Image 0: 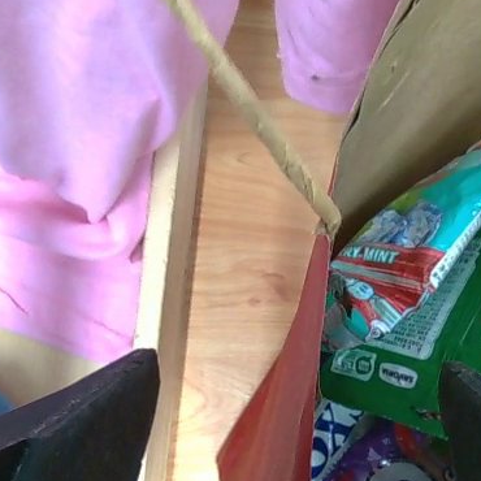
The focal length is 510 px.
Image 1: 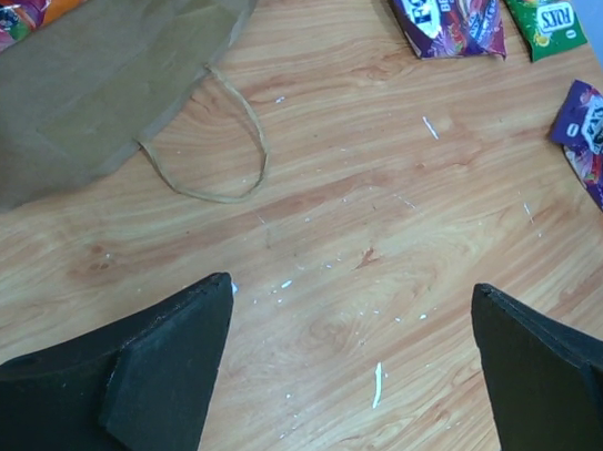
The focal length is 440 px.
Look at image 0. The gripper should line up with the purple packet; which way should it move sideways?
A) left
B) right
B)
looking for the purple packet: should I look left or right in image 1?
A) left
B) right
B)
